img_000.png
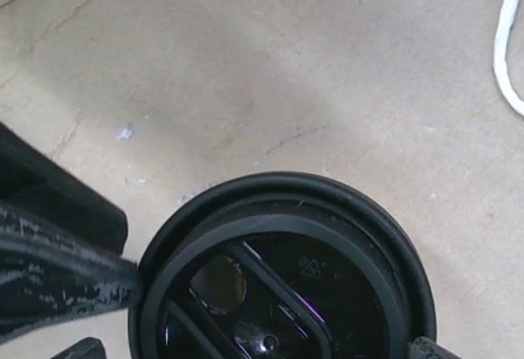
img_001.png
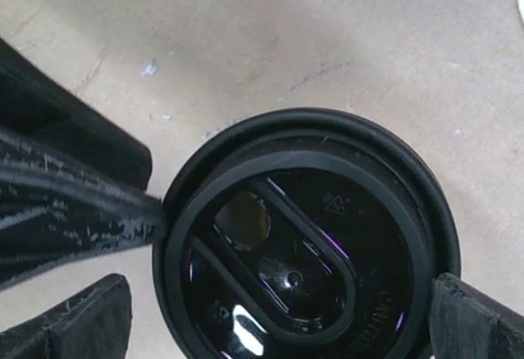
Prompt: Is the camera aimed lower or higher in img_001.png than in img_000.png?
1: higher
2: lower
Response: 2

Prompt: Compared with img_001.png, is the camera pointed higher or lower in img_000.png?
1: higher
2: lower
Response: 1

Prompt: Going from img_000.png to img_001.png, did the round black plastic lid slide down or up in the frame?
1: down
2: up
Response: 2

